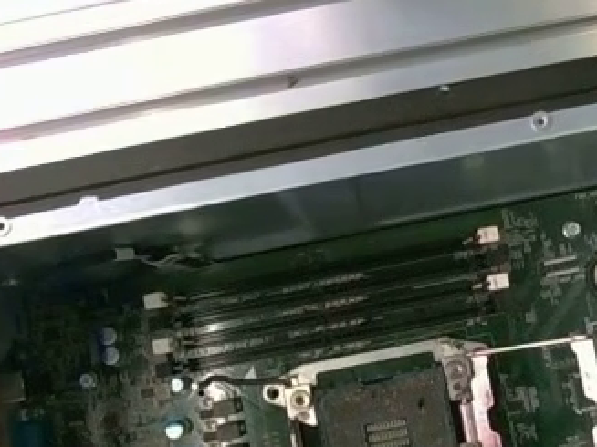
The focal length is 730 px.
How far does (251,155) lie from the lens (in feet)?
0.610

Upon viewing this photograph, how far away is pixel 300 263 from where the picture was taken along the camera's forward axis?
329 mm

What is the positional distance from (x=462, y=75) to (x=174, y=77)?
0.471 feet

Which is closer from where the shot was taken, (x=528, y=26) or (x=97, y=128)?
(x=528, y=26)

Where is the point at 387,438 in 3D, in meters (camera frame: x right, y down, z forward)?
(0.039, 0.094, 0.310)

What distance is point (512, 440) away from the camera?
305mm

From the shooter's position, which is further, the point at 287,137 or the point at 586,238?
the point at 586,238

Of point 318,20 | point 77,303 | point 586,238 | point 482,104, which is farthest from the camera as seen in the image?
point 318,20

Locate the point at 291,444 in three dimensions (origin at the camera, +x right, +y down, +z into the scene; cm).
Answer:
(-0.3, 9.8, 31.8)

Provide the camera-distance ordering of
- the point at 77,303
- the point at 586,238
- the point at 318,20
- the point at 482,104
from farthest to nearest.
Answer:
the point at 318,20
the point at 77,303
the point at 586,238
the point at 482,104

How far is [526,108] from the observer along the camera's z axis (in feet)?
0.586

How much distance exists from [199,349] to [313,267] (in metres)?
0.063

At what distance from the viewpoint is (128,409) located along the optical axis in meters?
0.331

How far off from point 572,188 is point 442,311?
81 millimetres

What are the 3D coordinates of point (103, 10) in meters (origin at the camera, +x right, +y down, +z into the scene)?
(-0.098, -0.108, 0.390)

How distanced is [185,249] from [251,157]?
0.147 meters

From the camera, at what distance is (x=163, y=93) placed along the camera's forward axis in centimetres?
37.8

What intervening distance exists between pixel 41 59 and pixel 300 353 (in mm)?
202

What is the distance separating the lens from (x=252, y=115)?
0.370 metres

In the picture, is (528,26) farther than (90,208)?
Yes

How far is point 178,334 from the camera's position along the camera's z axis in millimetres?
321

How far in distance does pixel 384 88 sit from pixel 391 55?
0.69 inches

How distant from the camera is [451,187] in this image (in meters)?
0.270
